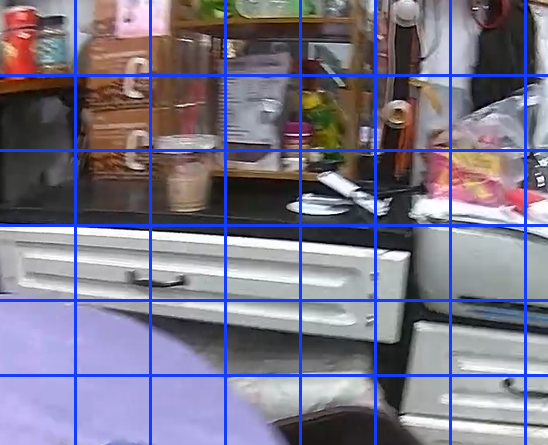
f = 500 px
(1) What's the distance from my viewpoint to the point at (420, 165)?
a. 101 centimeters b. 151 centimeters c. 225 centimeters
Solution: a
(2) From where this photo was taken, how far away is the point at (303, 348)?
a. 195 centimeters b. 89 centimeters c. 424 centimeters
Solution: b
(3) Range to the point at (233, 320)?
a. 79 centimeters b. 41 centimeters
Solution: a
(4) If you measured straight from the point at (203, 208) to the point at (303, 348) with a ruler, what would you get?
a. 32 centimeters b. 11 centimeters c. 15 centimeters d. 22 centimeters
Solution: a
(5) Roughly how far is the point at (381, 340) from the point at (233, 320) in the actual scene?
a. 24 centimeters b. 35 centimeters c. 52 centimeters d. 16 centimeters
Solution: a
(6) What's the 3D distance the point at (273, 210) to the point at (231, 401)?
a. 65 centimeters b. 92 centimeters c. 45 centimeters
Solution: c
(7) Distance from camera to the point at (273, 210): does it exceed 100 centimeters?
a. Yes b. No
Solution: b
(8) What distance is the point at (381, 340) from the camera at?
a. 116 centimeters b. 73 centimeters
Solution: b
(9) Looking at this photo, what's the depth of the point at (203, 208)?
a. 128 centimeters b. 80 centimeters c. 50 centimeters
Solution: b
